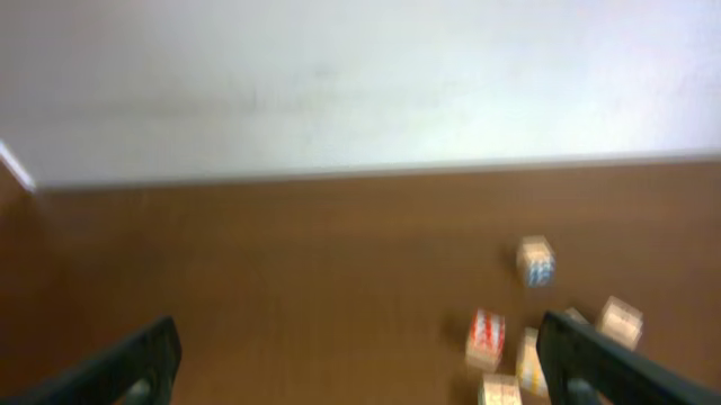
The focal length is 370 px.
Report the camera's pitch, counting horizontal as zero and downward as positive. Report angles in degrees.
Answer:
41
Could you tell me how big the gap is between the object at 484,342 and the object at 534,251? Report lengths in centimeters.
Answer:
6
